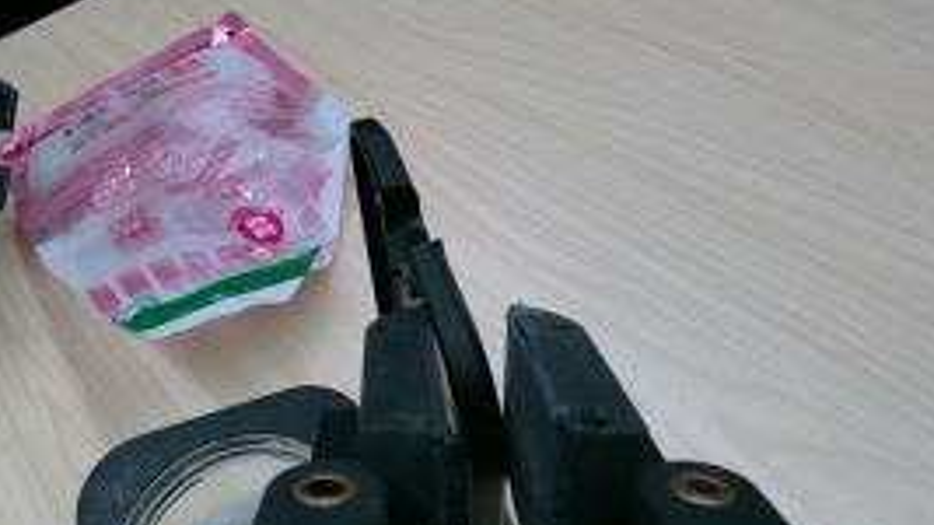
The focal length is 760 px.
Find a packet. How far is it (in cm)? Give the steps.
Location: (176, 173)
Edge pixels: (52, 272), (340, 107)
Size in pixels = sqrt((340 - 52)**2 + (272 - 107)**2) = 332 px
True size ~ 15.4 cm
Distance from the camera = focal length * true size / size in pixels = 760 * 15.4 / 332 = 35.3 cm
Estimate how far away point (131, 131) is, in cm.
37.0
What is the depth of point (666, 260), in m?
0.310
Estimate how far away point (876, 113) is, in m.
0.349
